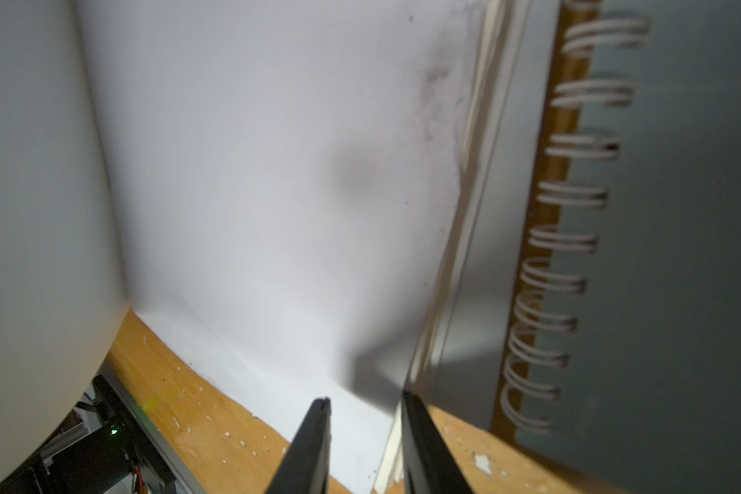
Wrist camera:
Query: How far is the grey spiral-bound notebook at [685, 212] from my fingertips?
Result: 9.1 cm
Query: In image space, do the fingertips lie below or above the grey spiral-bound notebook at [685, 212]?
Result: below
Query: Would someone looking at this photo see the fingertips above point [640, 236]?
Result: no
